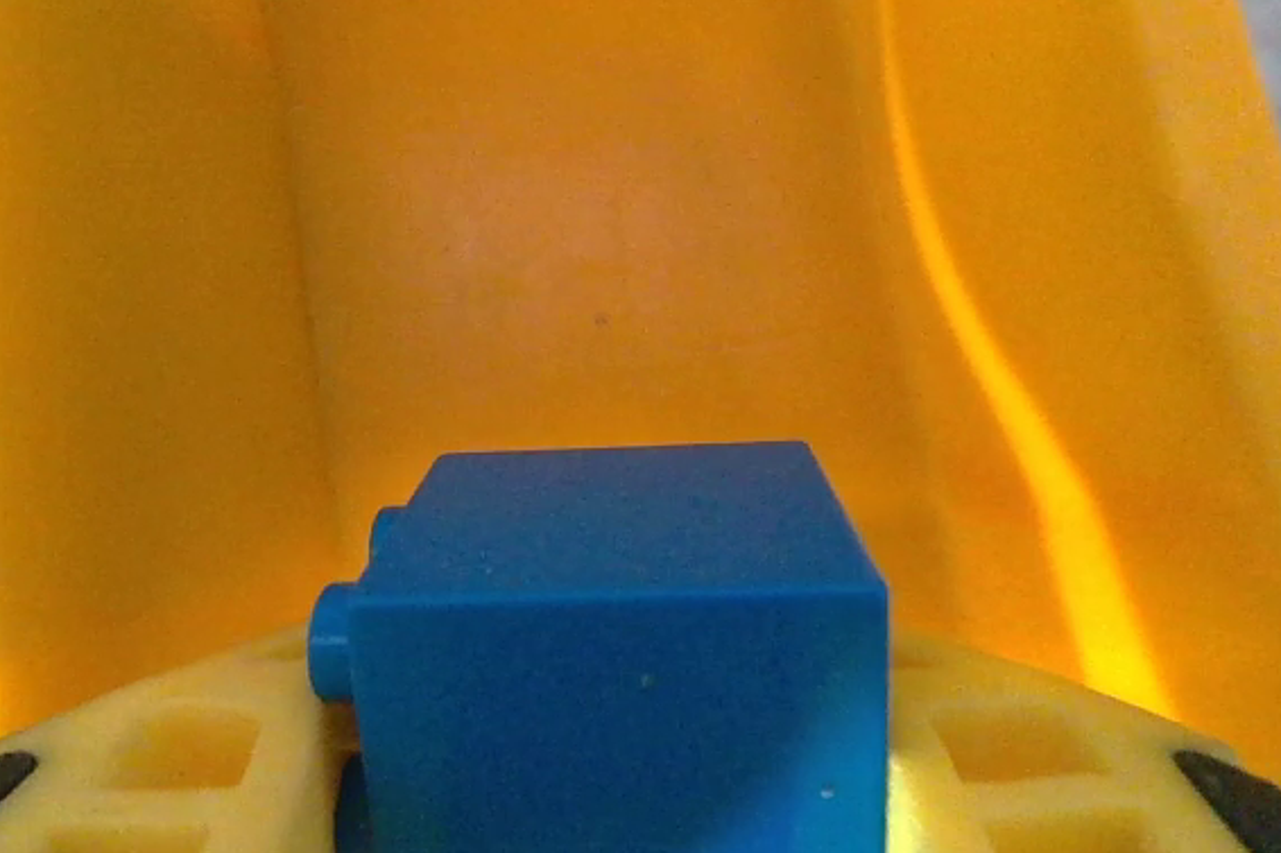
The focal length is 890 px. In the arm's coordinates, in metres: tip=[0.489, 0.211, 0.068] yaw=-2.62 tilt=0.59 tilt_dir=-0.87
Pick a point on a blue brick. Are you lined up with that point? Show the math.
Blue brick: at (612, 643)
Spot straight below the gripper: (583, 660)
Offset right in the picture ≈ 0.006 m
Offset up in the picture ≈ 0.009 m
Picture right, in the arm's axes = (cos(yaw), sin(yaw)) = (cos(-2.62), sin(-2.62)) = (-0.867, -0.498)
Picture up, in the arm's axes = (-sin(yaw), cos(yaw)) = (0.498, -0.867)
Move = offset right · picture right + offset up · picture up = 0.006 · (-0.867, -0.498) + 0.009 · (0.498, -0.867) = (-0.001, -0.011) m
Goal = tip + move = (0.489, 0.211) + (-0.001, -0.011) = (0.488, 0.200) m
Length of the move = √((-0.001)² + (-0.011)²) = 0.011 m
Lined up (within 0.02 m)? 0.011 < 0.02, so yes
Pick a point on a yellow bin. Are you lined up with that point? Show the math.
Yellow bin: at (600, 179)
Spot straight below the gripper: (583, 660)
Offset right in the picture ≈ -0.001 m
Offset up in the picture ≈ 0.066 m
Picture right, in the arm's axes = (cos(yaw), sin(yaw)) = (cos(-2.62), sin(-2.62)) = (-0.867, -0.498)
Picture up, in the arm's axes = (-sin(yaw), cos(yaw)) = (0.498, -0.867)
Move = offset right · picture right + offset up · picture up = -0.001 · (-0.867, -0.498) + 0.066 · (0.498, -0.867) = (0.034, -0.057) m
Goal = tip + move = (0.489, 0.211) + (0.034, -0.057) = (0.523, 0.154) m
Length of the move = √(0.034² + (-0.057)²) = 0.066 m
Lined up (within 0.02 m)? 0.066 ≥ 0.02, so no
